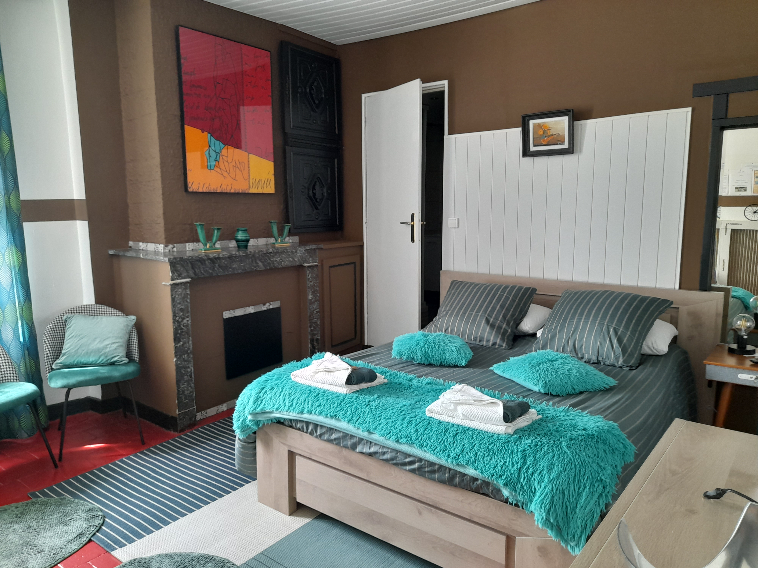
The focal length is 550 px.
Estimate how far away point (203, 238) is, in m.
3.539
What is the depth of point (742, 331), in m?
2.840
